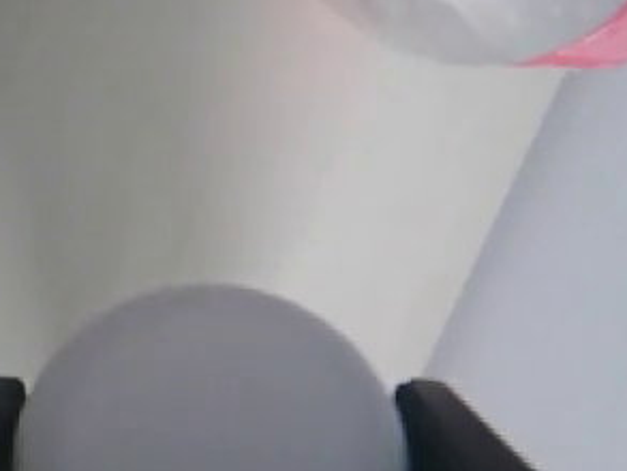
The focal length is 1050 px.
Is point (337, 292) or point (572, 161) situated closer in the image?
point (337, 292)

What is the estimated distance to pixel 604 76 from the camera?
0.378 meters

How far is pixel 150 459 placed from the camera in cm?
9.9

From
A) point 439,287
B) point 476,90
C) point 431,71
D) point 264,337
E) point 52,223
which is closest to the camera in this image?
point 264,337

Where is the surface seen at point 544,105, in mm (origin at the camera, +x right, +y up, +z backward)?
(80, 45, -375)

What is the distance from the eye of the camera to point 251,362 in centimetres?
10.7

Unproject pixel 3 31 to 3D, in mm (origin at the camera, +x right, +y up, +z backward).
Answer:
(-45, 30, -149)

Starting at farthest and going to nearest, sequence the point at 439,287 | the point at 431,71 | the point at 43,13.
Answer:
the point at 439,287 → the point at 431,71 → the point at 43,13

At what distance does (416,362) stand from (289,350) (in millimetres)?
303

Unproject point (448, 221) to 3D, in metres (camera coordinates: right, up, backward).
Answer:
(0.044, 0.005, -0.356)

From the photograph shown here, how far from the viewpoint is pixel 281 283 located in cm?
27.2

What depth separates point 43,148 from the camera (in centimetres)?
16.9

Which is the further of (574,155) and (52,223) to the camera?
(574,155)

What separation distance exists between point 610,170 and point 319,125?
0.555 feet

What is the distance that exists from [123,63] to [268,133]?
58mm

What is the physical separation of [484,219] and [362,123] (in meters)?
0.132

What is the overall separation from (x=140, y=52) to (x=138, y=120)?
0.014m

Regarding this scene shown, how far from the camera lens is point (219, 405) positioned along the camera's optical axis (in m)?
0.104

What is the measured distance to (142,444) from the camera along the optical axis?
3.94 inches

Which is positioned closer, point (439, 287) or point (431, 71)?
point (431, 71)

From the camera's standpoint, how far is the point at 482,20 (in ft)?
0.524

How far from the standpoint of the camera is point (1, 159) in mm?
162

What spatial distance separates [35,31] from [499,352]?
294mm
